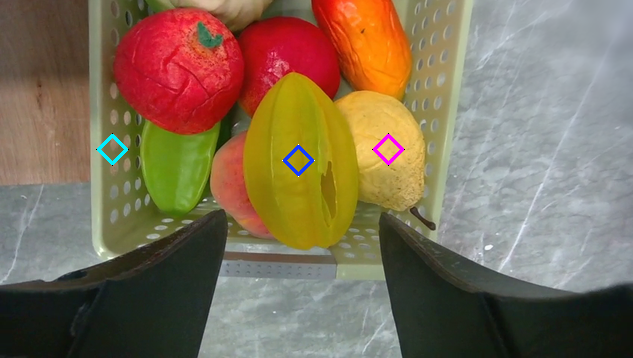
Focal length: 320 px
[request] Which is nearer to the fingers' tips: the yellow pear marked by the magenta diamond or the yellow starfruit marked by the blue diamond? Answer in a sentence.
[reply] The yellow starfruit is nearer.
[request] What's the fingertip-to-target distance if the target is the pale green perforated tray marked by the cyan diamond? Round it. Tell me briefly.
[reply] Close to 0.12 metres.
